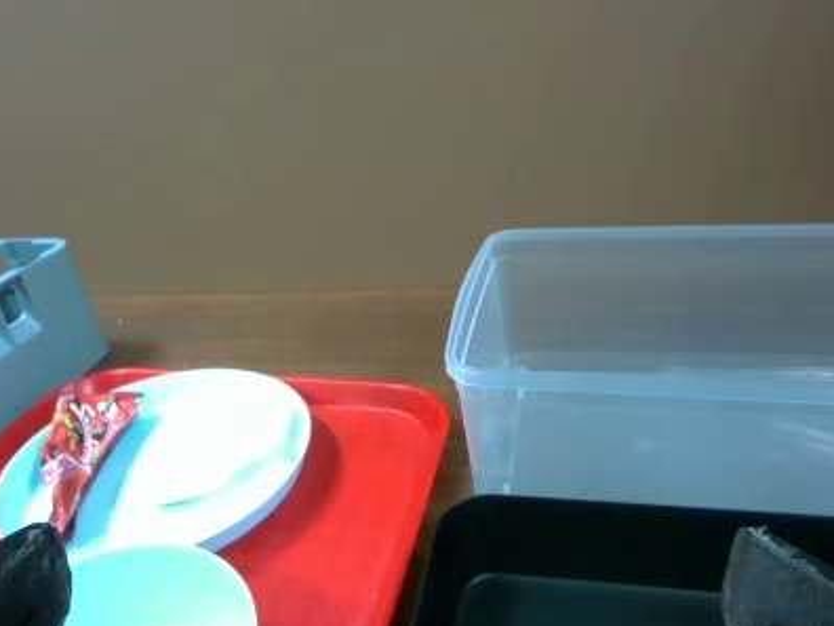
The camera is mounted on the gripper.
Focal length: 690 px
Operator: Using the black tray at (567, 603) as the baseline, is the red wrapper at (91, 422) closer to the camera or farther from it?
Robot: farther
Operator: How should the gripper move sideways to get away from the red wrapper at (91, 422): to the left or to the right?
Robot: right
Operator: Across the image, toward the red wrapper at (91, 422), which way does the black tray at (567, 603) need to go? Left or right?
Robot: left
